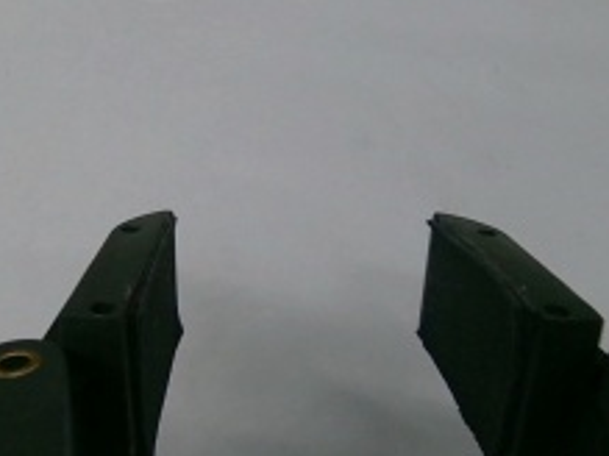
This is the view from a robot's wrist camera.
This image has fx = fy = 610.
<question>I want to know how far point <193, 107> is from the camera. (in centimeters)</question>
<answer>The depth is 18.4 centimeters.</answer>
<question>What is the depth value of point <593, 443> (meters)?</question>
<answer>I'd say 0.072 meters.</answer>
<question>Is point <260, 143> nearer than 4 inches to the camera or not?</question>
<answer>No.</answer>
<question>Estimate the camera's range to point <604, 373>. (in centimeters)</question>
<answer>7.2 centimeters from the camera.</answer>
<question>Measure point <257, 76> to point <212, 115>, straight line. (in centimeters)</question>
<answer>My estimate is 2.2 centimeters.</answer>
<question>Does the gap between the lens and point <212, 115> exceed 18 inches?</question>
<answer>No.</answer>
